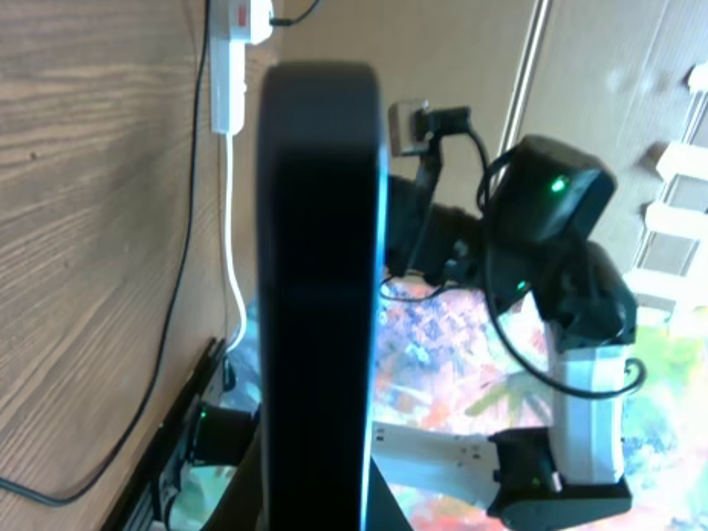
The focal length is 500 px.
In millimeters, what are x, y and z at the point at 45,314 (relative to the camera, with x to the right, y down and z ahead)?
(-195, 31, 298)

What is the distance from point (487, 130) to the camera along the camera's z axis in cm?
95.0

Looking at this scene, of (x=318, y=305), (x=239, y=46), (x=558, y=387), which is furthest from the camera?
(x=239, y=46)

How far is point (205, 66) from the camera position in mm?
523

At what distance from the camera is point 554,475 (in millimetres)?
489

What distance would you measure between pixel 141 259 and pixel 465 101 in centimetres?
70.2

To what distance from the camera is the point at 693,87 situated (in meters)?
0.91

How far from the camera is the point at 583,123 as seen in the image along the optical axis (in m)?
0.94

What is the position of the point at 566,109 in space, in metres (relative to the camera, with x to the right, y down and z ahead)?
(0.383, -0.283, 0.928)

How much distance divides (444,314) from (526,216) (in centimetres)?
79.6

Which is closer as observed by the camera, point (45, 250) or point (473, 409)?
point (45, 250)

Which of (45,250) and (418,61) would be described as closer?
(45,250)

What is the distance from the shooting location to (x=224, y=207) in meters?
0.66

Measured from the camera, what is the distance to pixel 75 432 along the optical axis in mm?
351

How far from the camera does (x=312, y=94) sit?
5.1cm

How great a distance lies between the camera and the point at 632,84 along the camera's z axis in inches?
35.73

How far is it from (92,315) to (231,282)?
1.158ft

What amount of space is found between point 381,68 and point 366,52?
1.52 inches

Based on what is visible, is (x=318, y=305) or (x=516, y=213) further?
(x=516, y=213)

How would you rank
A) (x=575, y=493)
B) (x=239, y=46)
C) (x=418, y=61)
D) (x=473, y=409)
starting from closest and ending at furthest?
(x=575, y=493) < (x=239, y=46) < (x=418, y=61) < (x=473, y=409)

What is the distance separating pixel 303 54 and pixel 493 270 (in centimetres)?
68.6

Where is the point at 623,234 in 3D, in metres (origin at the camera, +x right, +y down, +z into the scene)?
(0.533, -0.061, 1.023)

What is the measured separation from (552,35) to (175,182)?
2.379ft
